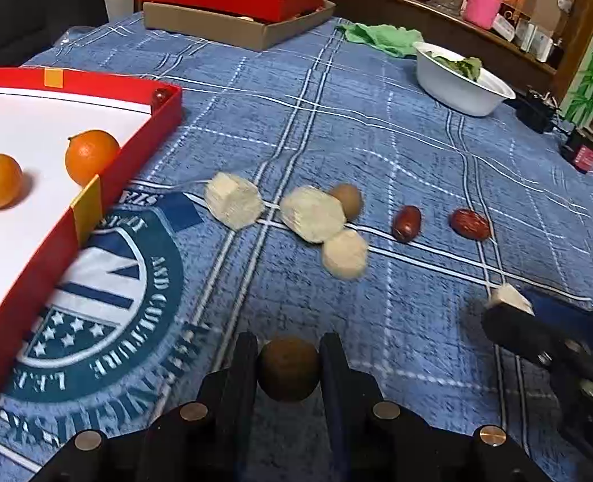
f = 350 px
depth to the small brown round fruit at column 289, row 368 - 10.3 centimetres
distance from camera to point column 248, row 430 - 7.7 centimetres
distance the red tray at column 116, row 185 to the round printed emblem at column 109, row 302 - 7.1 centimetres
deeper of the red tray at column 116, row 185 and the blue checked tablecloth at column 392, row 126 - the blue checked tablecloth
the round printed emblem at column 109, row 302 z-depth - 13.9 centimetres
shallower of point column 188, row 209 and point column 495, row 139 - point column 188, row 209
